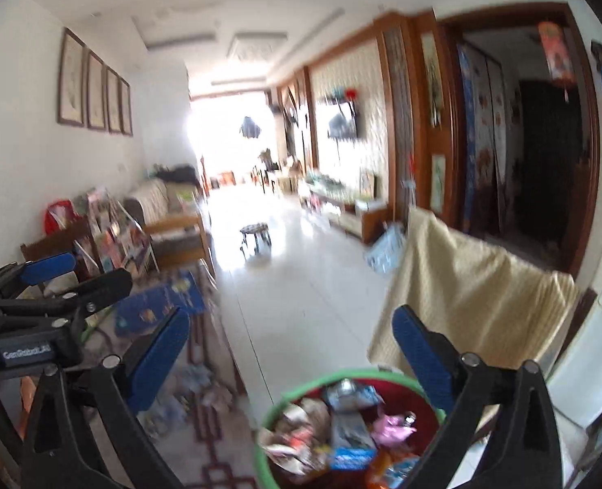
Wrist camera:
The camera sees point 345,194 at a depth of 3.0m.
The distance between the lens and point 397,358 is 0.6m.
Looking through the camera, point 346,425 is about 0.3m away.
